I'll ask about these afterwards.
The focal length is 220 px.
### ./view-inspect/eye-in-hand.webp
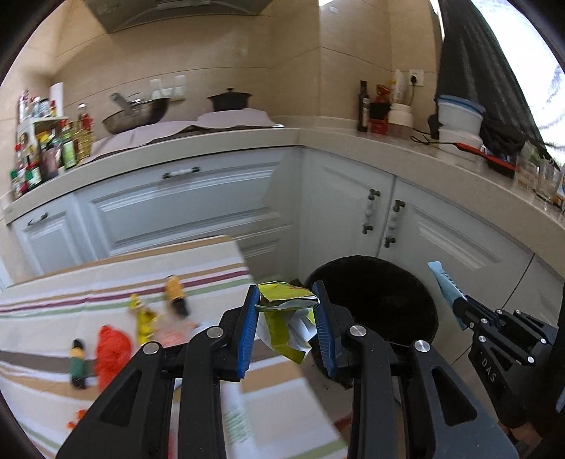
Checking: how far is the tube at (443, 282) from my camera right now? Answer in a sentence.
It's 17.6cm away.
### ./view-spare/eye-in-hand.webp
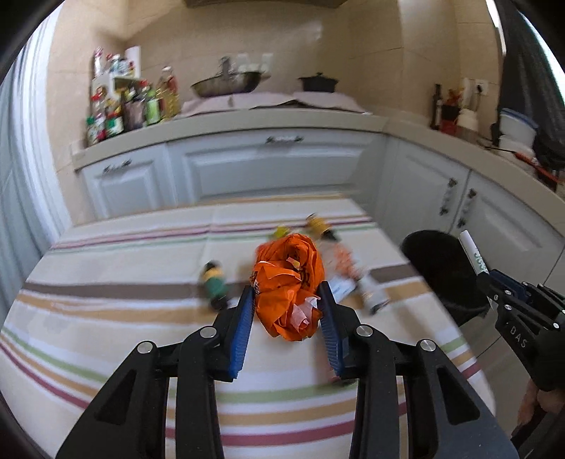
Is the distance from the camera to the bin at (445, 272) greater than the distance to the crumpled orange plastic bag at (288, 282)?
yes
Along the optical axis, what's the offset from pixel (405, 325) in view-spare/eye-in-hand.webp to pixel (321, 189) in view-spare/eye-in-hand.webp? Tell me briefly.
60.9cm, approximately.
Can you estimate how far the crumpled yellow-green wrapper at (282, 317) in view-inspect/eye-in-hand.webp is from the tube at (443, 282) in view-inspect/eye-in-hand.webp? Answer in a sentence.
That's roughly 17.6cm.
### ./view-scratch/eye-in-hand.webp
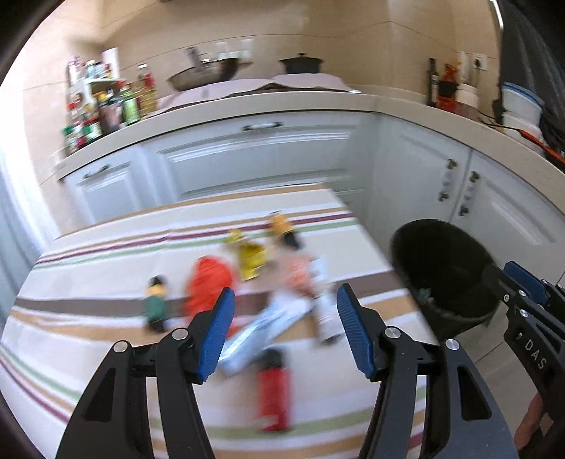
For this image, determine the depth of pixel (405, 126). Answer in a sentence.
It's 52.9cm away.
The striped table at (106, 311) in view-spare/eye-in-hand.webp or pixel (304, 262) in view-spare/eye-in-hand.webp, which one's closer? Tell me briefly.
Pixel (304, 262) in view-spare/eye-in-hand.webp, by the look of it.
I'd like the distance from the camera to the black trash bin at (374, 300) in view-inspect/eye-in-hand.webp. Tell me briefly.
About 47.8cm.
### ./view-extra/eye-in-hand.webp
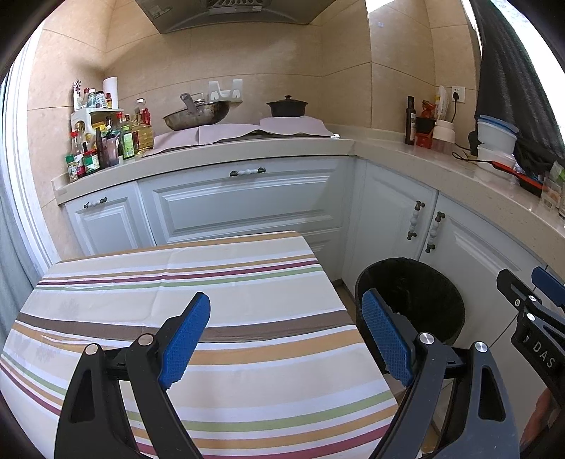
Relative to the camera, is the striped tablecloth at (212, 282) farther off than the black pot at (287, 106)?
no
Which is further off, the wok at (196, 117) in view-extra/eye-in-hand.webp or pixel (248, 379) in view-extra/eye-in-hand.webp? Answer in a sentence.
The wok at (196, 117) in view-extra/eye-in-hand.webp sits farther back.
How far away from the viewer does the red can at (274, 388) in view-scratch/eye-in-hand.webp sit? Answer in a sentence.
The red can at (274, 388) in view-scratch/eye-in-hand.webp sits about 12.7cm away.
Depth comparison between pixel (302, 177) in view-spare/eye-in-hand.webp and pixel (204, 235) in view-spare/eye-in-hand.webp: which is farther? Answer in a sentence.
Pixel (302, 177) in view-spare/eye-in-hand.webp is the farther one.
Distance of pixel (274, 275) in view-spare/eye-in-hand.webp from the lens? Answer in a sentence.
Its depth is about 11.1cm.
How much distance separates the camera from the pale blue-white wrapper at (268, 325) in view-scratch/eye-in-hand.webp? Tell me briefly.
Roughly 16.5cm from the viewpoint.
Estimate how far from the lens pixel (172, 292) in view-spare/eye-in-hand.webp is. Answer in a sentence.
It's roughly 23.9cm from the lens.
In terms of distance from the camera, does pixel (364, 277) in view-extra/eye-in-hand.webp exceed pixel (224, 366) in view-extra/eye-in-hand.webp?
yes
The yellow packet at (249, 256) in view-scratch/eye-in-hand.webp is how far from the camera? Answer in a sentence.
It's 24.6cm away.
